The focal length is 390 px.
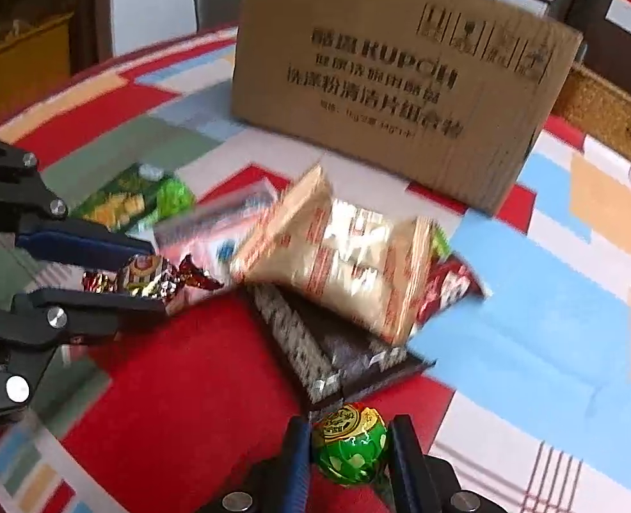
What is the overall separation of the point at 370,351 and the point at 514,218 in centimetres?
19.2

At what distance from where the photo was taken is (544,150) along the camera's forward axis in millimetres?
402

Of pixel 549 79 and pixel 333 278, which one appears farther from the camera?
pixel 549 79

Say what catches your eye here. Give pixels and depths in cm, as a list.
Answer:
- wicker box (624, 125): 46.4 cm
- green lollipop (348, 444): 10.0 cm

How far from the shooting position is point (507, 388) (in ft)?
0.568

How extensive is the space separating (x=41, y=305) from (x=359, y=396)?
0.125 meters

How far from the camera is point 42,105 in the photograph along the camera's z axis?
1.174 feet

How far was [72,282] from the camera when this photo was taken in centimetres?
19.2

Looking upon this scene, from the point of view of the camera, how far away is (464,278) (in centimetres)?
20.1

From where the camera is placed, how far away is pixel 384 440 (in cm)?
10.4

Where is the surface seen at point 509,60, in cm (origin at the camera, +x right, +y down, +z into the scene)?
(11.2, -12.4, 19.8)

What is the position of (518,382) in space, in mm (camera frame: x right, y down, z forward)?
(104, 62, 177)

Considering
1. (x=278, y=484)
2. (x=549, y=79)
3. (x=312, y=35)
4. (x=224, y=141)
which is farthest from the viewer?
(x=224, y=141)

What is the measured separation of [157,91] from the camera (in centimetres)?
37.9

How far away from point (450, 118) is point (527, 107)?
53 millimetres

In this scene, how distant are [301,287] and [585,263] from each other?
23.8cm

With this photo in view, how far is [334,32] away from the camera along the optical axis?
24.0 centimetres

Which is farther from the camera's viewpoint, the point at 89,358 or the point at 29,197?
the point at 89,358
